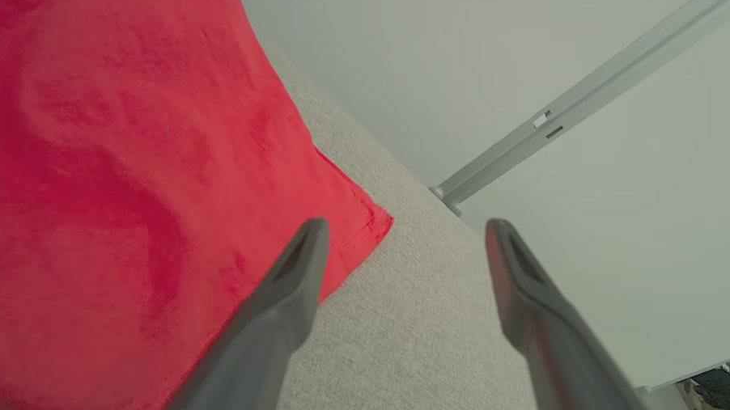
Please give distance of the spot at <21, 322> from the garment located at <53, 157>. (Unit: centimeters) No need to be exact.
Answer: 7 centimeters.
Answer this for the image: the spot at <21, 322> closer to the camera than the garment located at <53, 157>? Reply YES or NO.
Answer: YES.
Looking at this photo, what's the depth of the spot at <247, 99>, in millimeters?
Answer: 256 millimeters.
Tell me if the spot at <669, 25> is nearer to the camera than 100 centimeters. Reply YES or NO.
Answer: YES.
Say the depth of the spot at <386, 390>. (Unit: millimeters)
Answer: 226 millimeters.
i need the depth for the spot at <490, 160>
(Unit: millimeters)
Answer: 775 millimeters.
